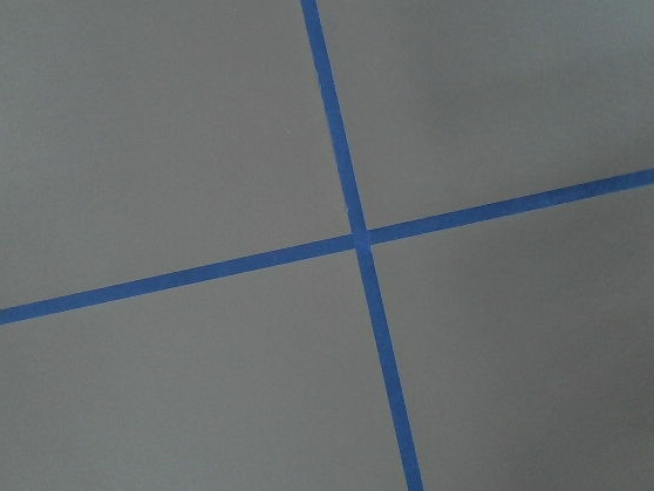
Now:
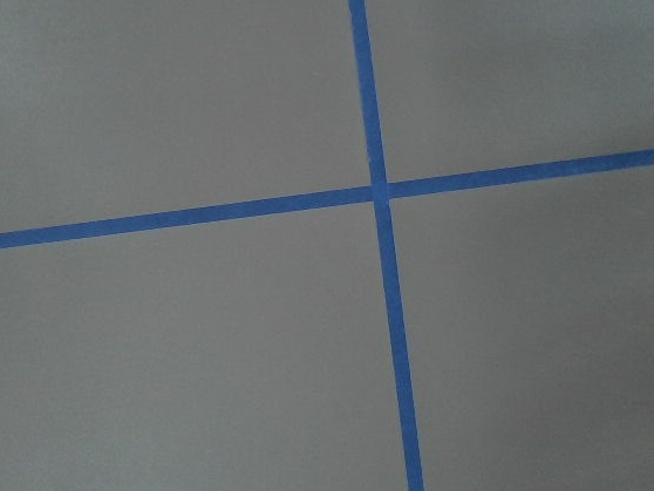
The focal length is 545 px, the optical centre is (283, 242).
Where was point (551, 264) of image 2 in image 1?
[534, 295]
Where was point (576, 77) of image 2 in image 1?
[538, 114]
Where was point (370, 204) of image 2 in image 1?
[353, 252]
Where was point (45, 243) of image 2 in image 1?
[42, 315]
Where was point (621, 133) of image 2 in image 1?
[588, 162]
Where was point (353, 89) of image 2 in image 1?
[326, 144]
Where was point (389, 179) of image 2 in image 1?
[368, 226]
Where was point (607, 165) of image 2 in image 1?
[578, 195]
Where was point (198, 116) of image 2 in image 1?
[180, 182]
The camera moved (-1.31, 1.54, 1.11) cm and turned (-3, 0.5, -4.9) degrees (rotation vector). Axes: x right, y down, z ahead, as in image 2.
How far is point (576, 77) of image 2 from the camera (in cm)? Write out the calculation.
Match in image 1: (538, 114)
Lens distortion: small
Corrected for the turn = (538, 114) rotated by (3, -0.5, 4.9) degrees = (547, 107)
Parallax in y = 107 − 77 = 30 px
Pixels from centre = 107 − 242 = -135 px
Depth = (focal length × move down − pixels from centre × move ahead) / parallax = (545 × 1.54 − (-135) × 1.11) / 30 = (839.3 − (-149.85)) / 30 = 989.15 / 30 = 33.0 cm
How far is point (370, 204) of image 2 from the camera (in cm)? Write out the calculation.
Match in image 1: (353, 252)
Lens distortion: small
Corrected for the turn = (353, 252) rotated by (3, -0.5, 4.9) degrees = (348, 229)
Parallax in y = 229 − 204 = 25 px
Pixels from centre = 229 − 242 = -13 px
Depth = (focal length × move down − pixels from centre × move ahead) / parallax = (545 × 1.54 − (-13) × 1.11) / 25 = (839.3 − (-14.43)) / 25 = 853.73 / 25 = 34.1 cm
